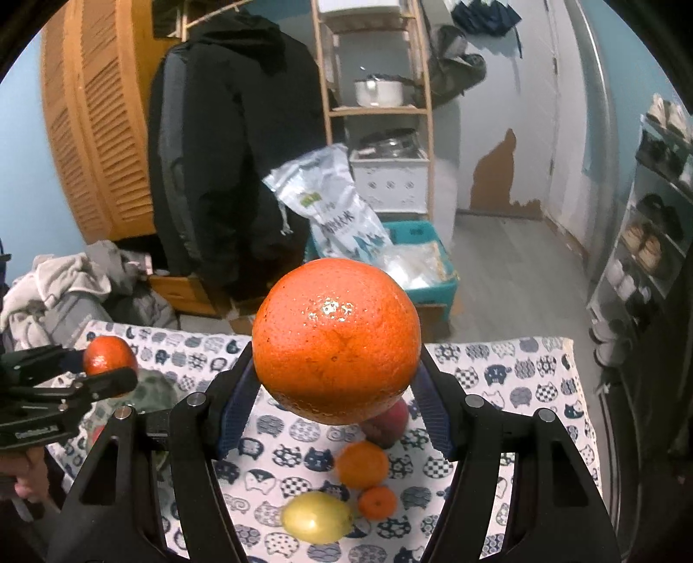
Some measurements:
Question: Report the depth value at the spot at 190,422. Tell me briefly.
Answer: Roughly 6.0cm from the viewpoint.

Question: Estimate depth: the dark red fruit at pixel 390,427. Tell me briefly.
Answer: I'd say 27.9cm.

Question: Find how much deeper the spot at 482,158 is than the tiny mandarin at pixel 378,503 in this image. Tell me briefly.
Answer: My estimate is 106.3cm.

